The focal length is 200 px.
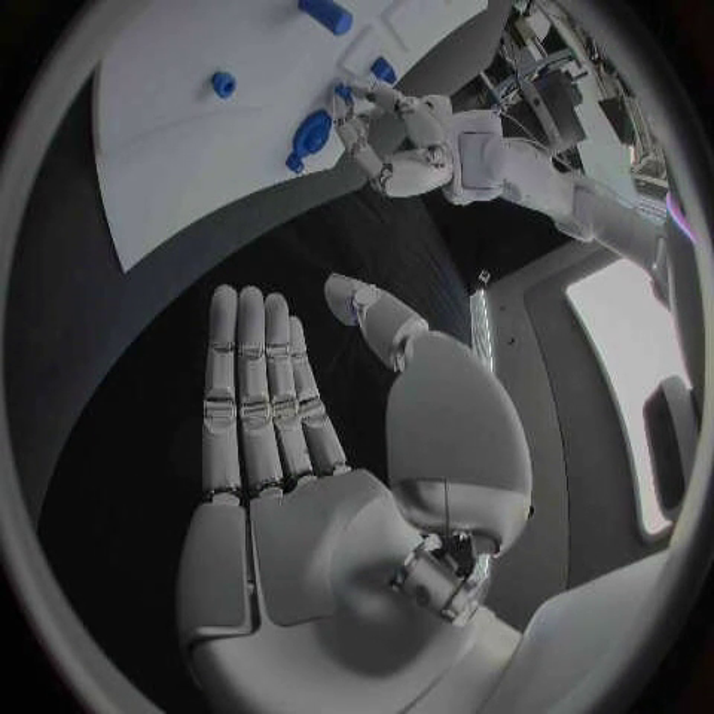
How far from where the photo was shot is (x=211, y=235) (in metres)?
0.235

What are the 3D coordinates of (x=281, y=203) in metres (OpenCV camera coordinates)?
(-0.143, -0.252, 0.350)

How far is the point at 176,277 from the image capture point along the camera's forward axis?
216mm

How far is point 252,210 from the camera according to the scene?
28.4cm

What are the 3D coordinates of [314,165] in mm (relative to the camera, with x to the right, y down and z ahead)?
(-68, -279, 300)

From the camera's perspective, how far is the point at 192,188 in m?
0.131

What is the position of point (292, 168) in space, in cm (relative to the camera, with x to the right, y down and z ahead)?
(-8.6, -21.6, 23.2)

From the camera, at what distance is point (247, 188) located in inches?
8.25

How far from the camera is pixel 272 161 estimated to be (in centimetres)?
20.4

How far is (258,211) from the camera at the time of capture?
0.989 ft

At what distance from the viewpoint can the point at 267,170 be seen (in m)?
0.210

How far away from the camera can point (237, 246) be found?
0.317 meters
